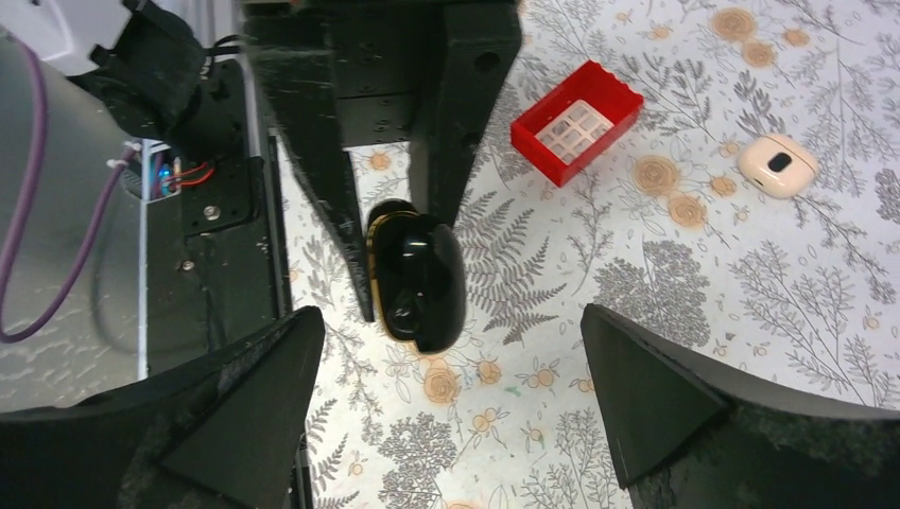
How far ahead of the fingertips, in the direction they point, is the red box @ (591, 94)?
Still 30.0 cm.
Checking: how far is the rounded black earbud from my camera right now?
Depth: 15.7 cm.
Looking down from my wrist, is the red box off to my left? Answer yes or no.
no
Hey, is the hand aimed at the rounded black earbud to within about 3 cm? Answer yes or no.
yes
